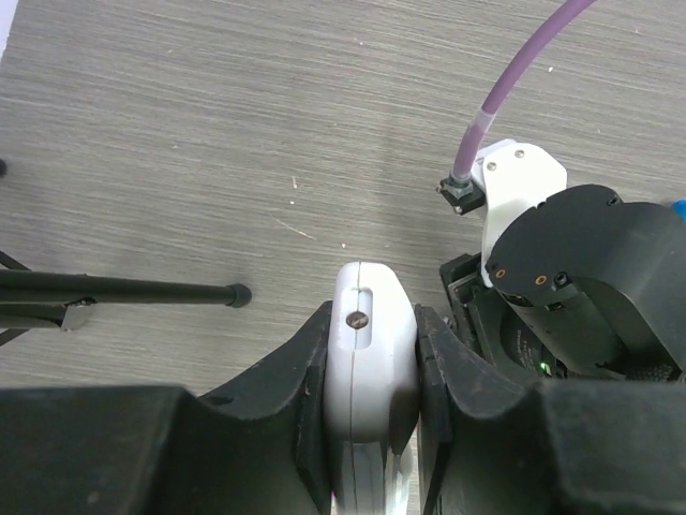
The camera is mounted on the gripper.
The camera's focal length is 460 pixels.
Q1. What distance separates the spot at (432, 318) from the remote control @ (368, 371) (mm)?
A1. 35 millimetres.

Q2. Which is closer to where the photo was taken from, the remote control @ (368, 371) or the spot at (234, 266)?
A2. The remote control @ (368, 371).

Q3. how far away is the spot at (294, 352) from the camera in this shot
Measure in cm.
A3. 10.2 centimetres.

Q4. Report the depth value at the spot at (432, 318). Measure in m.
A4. 0.126 metres.

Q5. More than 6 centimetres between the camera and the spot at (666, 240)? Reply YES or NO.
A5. YES.

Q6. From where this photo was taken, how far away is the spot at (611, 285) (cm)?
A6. 13.3 centimetres.

